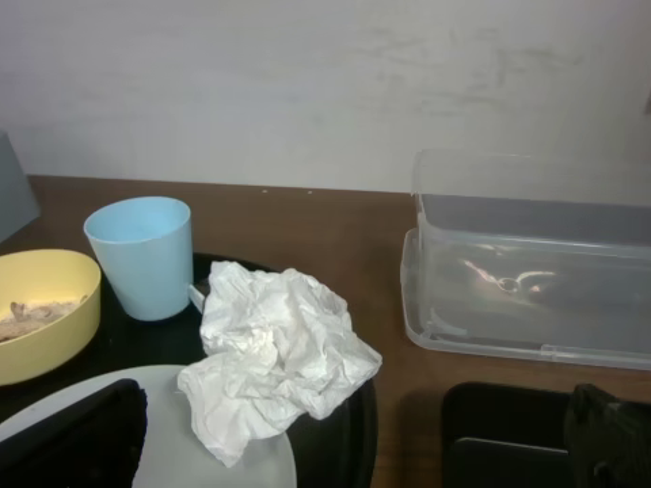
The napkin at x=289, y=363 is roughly 0.114 m across.
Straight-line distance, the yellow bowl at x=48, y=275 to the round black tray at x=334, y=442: 0.278 m.
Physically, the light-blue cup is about 0.101 m in length.
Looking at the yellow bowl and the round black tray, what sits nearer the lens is the round black tray.
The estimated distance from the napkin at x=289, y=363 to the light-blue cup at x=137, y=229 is 0.197 m.
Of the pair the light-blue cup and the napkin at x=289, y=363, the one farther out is the light-blue cup.
